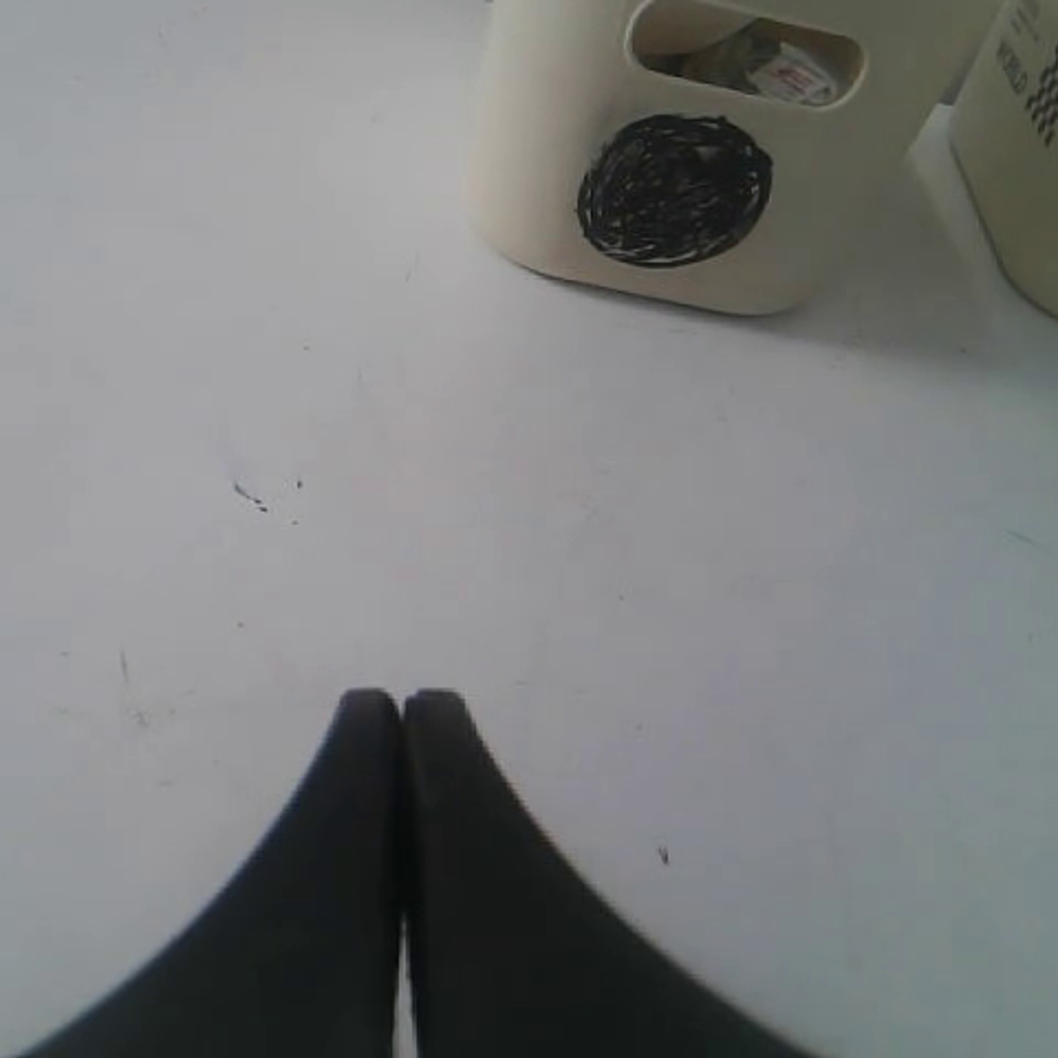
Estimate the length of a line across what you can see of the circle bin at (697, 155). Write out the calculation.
Physical size ≈ 14.3 cm
Opposite edges: (472, 157), (902, 157)
Size in pixels = 902 − 472 = 430 px
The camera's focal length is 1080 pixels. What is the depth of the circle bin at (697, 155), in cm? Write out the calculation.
Distance from the camera = focal length × physical size / size in pixels = 1080 × 14.3 / 430 = 35.9 cm
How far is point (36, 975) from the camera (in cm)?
20.2
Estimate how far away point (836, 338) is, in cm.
43.1
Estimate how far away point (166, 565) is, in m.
0.28
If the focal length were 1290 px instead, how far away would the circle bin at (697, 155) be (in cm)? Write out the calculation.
Distance from the camera = focal length × physical size / size in pixels = 1290 × 14.3 / 430 = 42.9 cm
